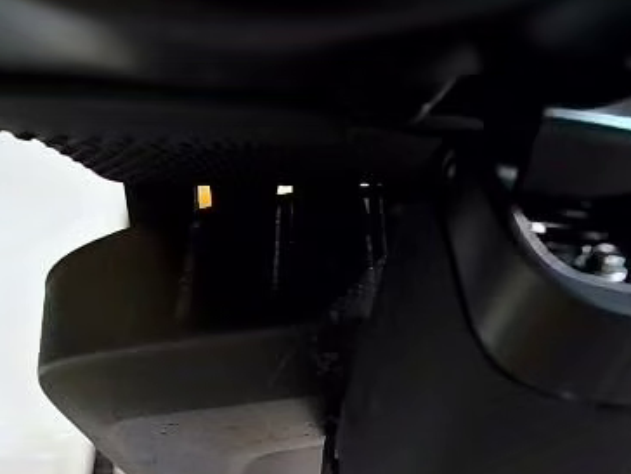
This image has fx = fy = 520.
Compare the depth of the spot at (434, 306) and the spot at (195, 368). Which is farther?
The spot at (195, 368).

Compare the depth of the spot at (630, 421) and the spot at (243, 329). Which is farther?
The spot at (243, 329).

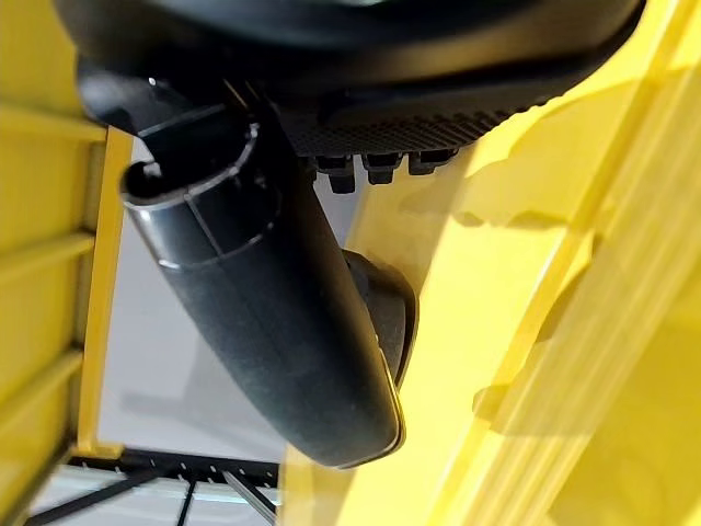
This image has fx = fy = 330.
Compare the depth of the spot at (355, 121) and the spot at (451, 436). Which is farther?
The spot at (451, 436).

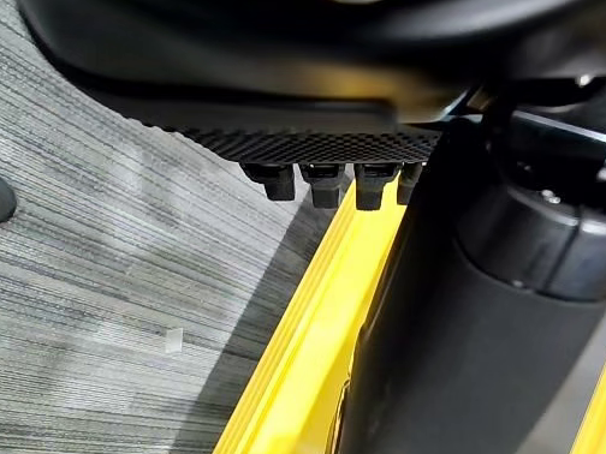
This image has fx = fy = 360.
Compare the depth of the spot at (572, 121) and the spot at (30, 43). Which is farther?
The spot at (30, 43).

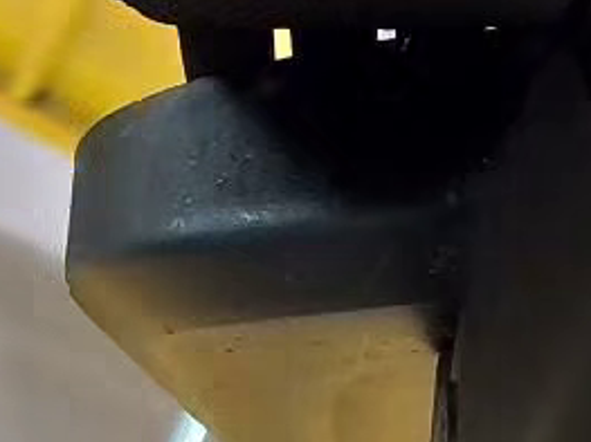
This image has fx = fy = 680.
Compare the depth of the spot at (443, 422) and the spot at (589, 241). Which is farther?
The spot at (443, 422).

